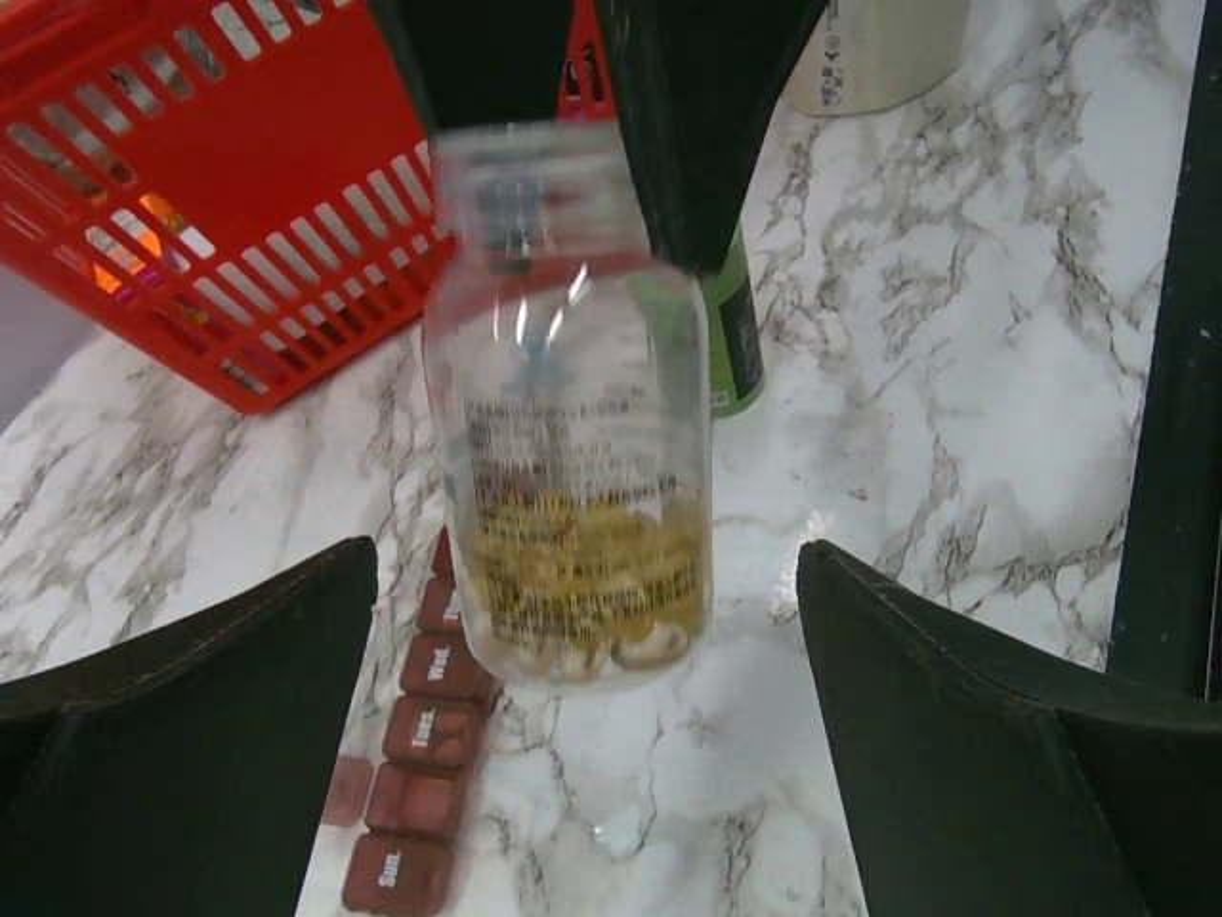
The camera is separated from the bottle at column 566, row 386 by 11.4 centimetres.
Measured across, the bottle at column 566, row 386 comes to 4.7 centimetres.
